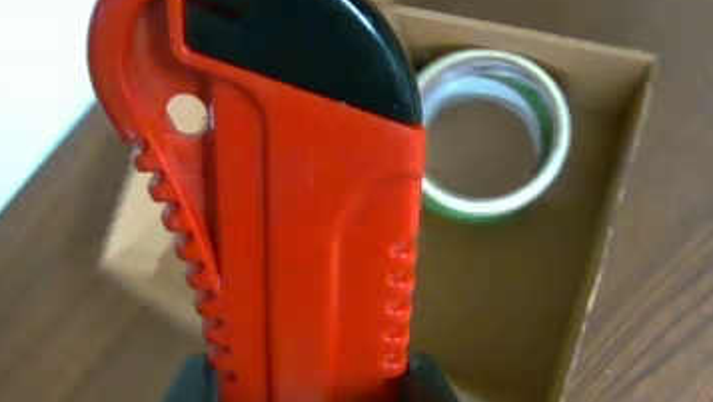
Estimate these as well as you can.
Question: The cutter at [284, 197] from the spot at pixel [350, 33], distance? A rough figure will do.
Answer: 20 mm

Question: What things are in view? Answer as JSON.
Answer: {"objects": ["utility knife", "roll of tape", "cardboard box", "wooden table"]}

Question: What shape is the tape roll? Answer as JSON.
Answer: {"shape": "ring"}

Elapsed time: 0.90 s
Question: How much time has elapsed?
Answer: The elapsed time is 0.90 s.

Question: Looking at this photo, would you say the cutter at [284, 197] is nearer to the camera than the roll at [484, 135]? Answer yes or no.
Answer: yes

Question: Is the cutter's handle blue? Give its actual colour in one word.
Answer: Red

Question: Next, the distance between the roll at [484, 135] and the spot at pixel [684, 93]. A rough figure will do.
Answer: 121 mm

